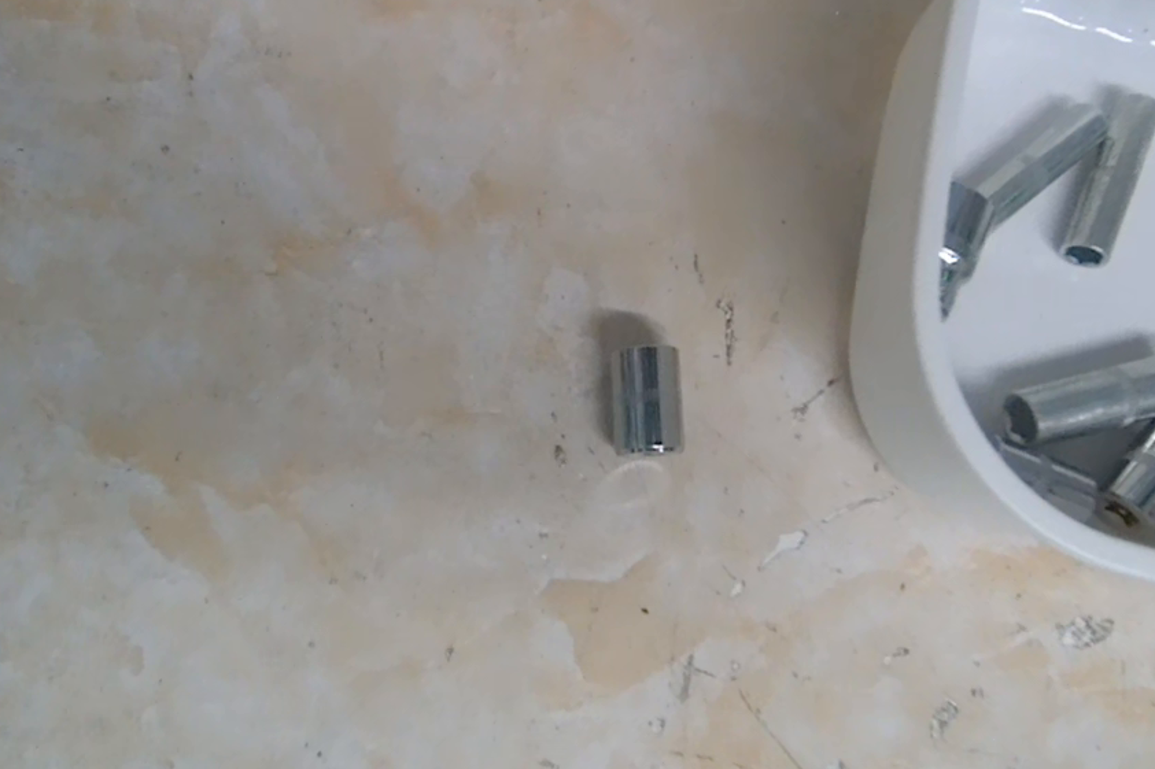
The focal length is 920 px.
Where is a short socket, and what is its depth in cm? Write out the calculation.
Position in the image: (642, 399)
Endpoints: (641, 341), (649, 454)
Span in pixels = √((649 − 641)² + (454 − 341)²) = 113 px
Physical span ≈ 2.7 cm
Distance = focal length × physical span ÷ span in pixels = 920 × 2.7 ÷ 113 = 22.0 cm
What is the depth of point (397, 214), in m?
0.249
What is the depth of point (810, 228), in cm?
25.4
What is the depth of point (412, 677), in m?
0.229
